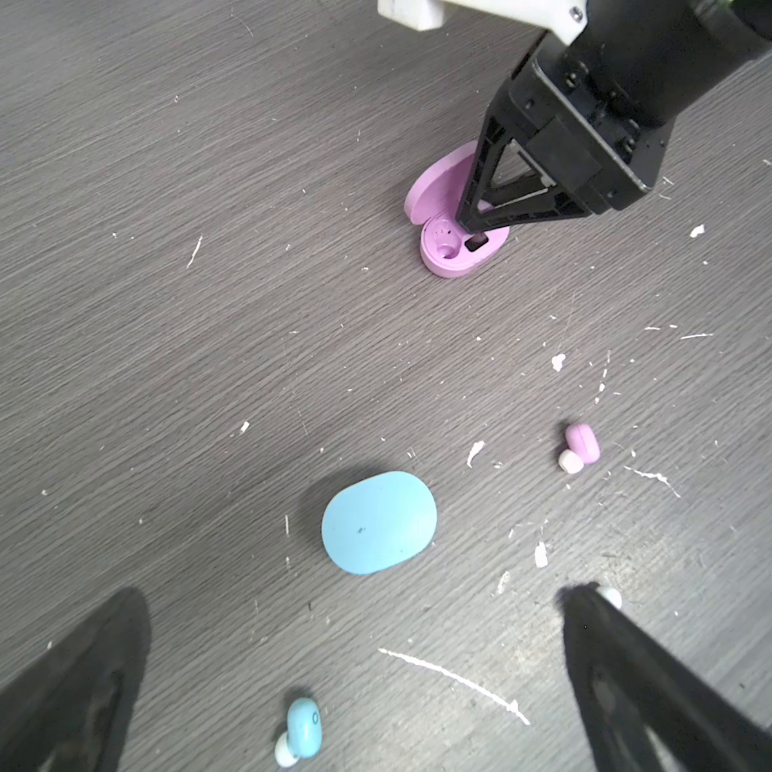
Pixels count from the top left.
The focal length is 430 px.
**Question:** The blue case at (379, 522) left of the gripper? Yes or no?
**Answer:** No

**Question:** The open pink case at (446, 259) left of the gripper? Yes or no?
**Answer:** No

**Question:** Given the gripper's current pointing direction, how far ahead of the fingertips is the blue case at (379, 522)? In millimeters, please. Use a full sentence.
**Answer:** Along the tool axis, the blue case at (379, 522) sits beyond the tool tip by 94 mm.

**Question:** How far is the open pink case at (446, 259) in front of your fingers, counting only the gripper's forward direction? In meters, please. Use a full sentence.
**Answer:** Projected onto the approach axis, the distance from the fingertips to the open pink case at (446, 259) comes to 0.20 m.

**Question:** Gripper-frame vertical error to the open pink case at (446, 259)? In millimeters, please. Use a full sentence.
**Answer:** The up/down offset of the open pink case at (446, 259) from the tool axis, in the tool frame, is 25 mm up.

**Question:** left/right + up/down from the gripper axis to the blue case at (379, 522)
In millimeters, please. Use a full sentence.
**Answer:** To center the blue case at (379, 522) on the tool axis, the gripper moves 16 mm right and 68 mm down.

